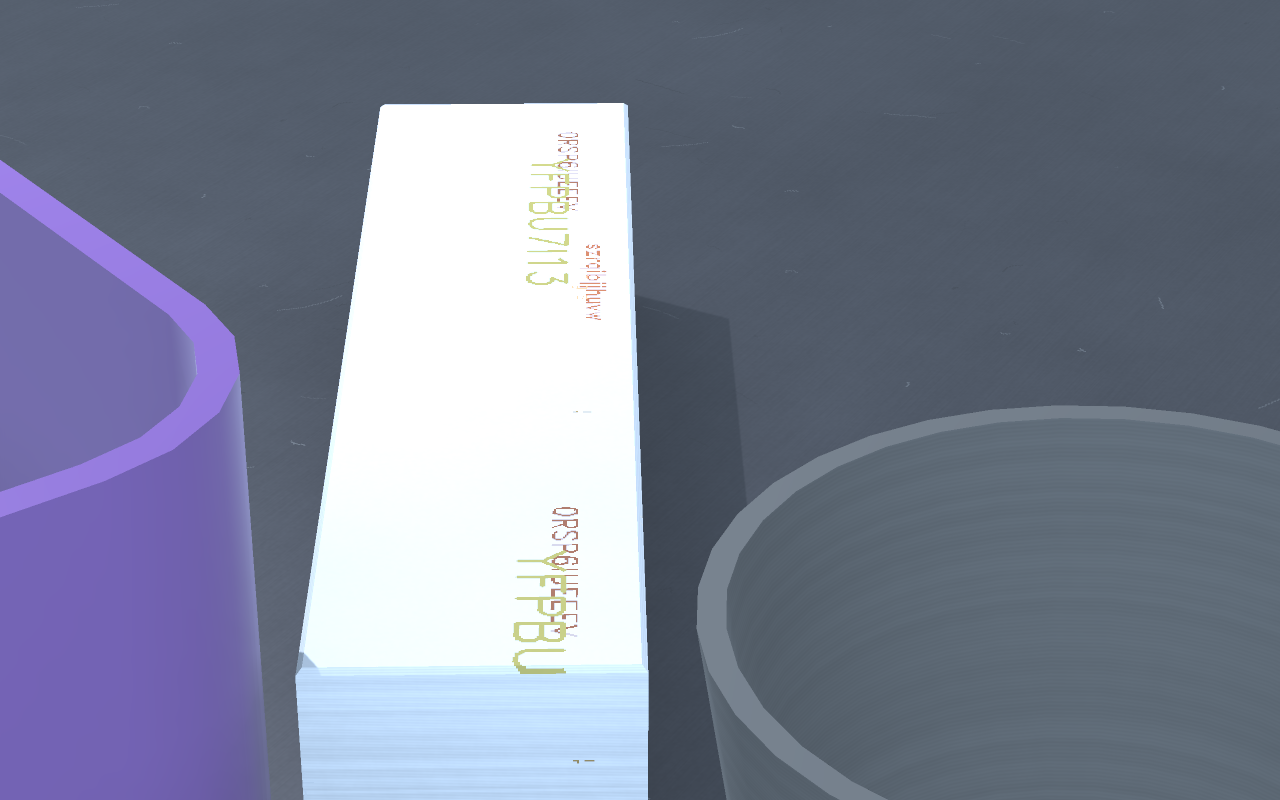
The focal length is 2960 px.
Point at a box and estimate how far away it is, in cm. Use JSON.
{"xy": [484, 473], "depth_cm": 41.8}
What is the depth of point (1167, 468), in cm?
33.7
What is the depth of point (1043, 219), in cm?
58.3
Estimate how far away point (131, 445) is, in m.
0.345
